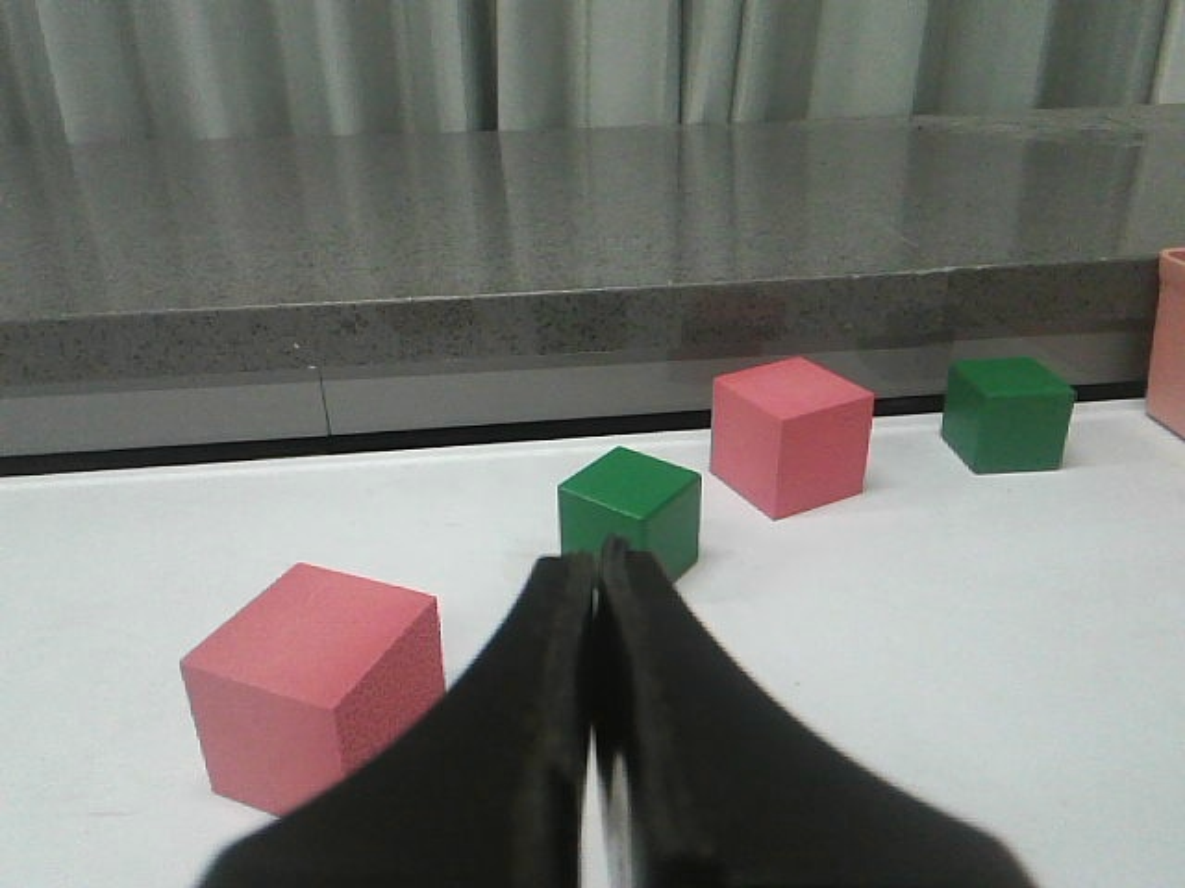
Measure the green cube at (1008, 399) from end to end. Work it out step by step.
True size ≈ 6.3 cm
Edge pixels: (1008, 359), (1008, 470)
Size in the image = 470 − 359 = 111 px
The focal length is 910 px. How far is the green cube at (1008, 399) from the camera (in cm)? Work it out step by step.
Depth = focal length × true size / size in the image = 910 × 6.3 / 111 = 51.6 cm
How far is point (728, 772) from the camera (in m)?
0.065
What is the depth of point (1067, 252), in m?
0.550
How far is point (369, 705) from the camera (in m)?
0.295
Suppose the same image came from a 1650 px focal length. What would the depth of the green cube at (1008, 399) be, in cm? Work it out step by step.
Depth = focal length × true size / size in the image = 1650 × 6.3 / 111 = 93.6 cm
